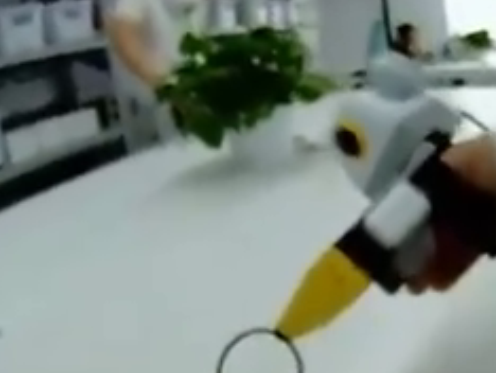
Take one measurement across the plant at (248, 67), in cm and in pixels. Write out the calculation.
Real size ≈ 29.6 cm
Edges: (170, 105), (302, 42)
Apparent size = √((302 − 170)² + (105 − 42)²) = 146 px
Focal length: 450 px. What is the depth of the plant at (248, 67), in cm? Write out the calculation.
Depth = focal length × real size / apparent size = 450 × 29.6 / 146 = 91.2 cm
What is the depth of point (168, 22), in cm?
149.5
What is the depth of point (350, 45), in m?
4.998
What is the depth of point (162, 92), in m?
0.865
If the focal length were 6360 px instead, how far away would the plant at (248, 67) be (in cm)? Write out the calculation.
Depth = focal length × real size / apparent size = 6360 × 29.6 / 146 = 1289.4 cm
